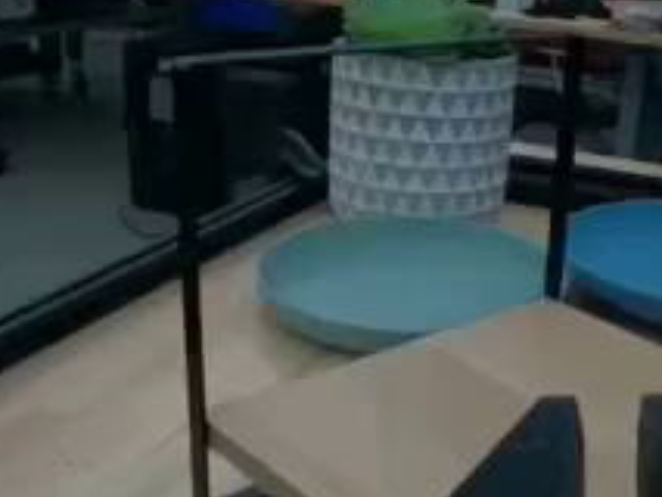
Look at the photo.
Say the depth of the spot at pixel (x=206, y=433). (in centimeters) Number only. 42.1
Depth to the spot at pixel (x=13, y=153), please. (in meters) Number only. 4.122
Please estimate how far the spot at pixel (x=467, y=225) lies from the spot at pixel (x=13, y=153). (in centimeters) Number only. 367.6
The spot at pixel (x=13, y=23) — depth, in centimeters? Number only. 404.5
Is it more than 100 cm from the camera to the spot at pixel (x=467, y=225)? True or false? False.
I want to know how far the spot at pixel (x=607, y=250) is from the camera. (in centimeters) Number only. 65.7
